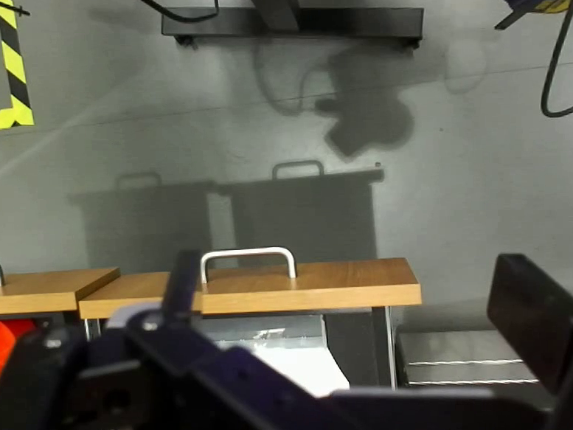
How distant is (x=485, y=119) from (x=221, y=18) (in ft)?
2.093

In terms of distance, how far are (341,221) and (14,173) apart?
87.4 cm

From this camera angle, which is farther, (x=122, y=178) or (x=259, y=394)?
(x=122, y=178)

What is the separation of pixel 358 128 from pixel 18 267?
985 millimetres

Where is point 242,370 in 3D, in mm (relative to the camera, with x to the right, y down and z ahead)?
(-7, 26, 92)

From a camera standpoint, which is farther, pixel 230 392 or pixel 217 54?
pixel 217 54

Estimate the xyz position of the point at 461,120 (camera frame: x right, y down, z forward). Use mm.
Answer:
(396, -215, 1261)

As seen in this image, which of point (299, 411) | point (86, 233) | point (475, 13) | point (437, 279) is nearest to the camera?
point (299, 411)

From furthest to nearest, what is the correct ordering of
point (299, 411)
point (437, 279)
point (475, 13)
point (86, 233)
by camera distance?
point (86, 233)
point (437, 279)
point (475, 13)
point (299, 411)

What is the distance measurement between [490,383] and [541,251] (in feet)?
1.352

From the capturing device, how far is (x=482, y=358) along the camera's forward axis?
44.27 inches

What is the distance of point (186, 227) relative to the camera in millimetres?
1374

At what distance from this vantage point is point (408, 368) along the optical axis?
1.104 m

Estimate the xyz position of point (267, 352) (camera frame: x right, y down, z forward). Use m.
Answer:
(-0.023, 0.158, 0.621)

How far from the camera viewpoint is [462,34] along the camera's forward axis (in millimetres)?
1234

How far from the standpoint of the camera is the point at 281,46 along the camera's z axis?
128.2 cm

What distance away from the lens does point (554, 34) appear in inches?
47.74

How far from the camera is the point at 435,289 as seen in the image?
1.321m

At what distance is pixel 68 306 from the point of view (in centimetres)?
55.2

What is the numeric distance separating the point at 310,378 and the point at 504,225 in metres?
0.831

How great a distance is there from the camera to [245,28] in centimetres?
121.4

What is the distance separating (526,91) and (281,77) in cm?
54.8

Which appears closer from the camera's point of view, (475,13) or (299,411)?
(299,411)
